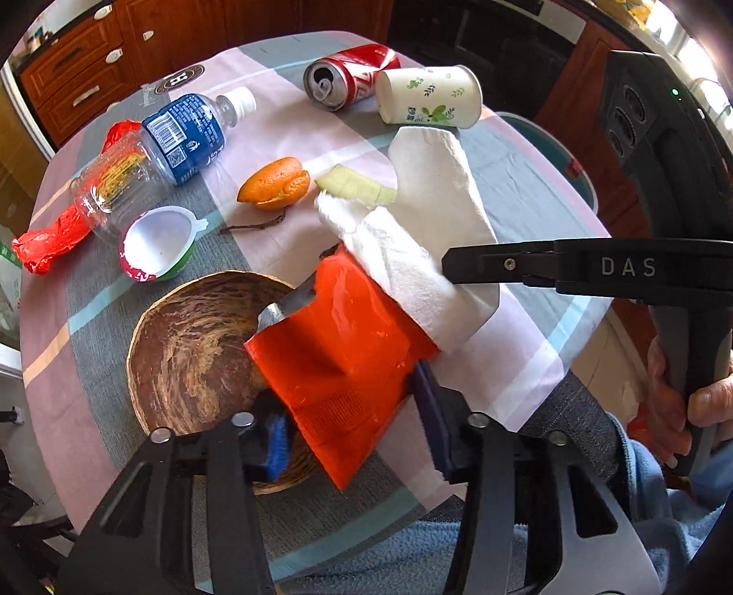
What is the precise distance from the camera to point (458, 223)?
5.26 inches

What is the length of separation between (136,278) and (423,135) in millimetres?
178

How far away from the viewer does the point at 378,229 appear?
132 millimetres

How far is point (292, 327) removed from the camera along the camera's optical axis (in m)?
0.09

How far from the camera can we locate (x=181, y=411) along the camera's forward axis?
0.355 ft

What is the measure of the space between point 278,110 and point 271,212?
134 millimetres

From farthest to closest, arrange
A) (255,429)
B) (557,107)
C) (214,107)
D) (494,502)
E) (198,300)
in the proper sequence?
(557,107) > (214,107) > (198,300) > (255,429) > (494,502)

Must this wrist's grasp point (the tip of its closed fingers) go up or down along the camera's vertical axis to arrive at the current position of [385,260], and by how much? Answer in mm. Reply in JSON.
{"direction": "up", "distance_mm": 52}

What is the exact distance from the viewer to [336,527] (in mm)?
112

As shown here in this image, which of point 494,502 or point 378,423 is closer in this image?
point 494,502

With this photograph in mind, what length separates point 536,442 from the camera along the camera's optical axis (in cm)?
6.6

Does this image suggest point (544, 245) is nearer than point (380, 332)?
Yes

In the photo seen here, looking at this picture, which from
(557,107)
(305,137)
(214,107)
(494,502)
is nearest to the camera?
(494,502)

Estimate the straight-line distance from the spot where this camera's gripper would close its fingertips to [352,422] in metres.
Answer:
0.04

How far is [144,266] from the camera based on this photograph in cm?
13.3

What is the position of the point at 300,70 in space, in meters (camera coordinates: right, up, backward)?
(-0.072, 0.284, -0.261)

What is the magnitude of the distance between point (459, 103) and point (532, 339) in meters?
0.20

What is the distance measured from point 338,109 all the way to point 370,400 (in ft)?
0.81

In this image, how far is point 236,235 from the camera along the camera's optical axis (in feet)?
0.55

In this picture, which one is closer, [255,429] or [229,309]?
[255,429]

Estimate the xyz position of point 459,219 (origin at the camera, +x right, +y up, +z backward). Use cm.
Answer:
(5.2, 3.9, -13.3)

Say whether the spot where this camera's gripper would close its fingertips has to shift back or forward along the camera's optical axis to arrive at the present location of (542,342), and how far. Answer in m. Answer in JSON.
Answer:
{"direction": "forward", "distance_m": 0.031}

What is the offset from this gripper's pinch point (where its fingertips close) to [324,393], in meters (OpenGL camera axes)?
(-0.011, 0.002, 0.039)

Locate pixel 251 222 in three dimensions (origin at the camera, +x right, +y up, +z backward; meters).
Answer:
(-0.070, 0.050, -0.172)

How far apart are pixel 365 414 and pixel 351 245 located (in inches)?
2.82

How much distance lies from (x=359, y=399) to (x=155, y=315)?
0.326ft

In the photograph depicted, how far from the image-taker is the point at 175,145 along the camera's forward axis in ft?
0.45
